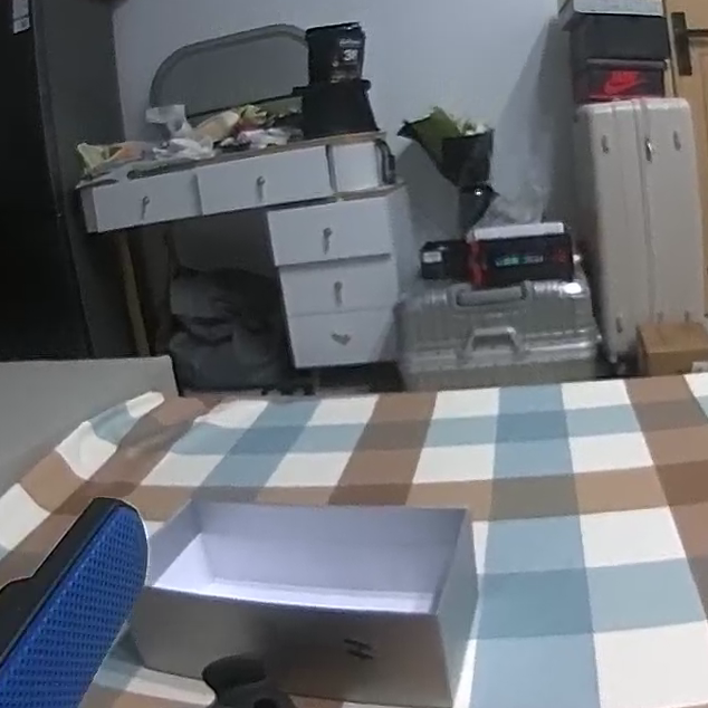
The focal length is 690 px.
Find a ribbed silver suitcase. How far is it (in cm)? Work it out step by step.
Pixel: (534, 329)
Opposite edges: (400, 338), (597, 327)
Size in pixels = √((597 - 400)² + (338 - 327)²) = 197 px
Physical size ≈ 47.1 cm
Distance = focal length × physical size / size in pixels = 690 × 47.1 / 197 = 165.0 cm
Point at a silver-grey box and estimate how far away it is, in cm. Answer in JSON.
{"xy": [366, 637], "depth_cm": 29.3}
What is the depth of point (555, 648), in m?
0.333
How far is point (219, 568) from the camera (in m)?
0.419
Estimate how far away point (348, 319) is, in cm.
193.2
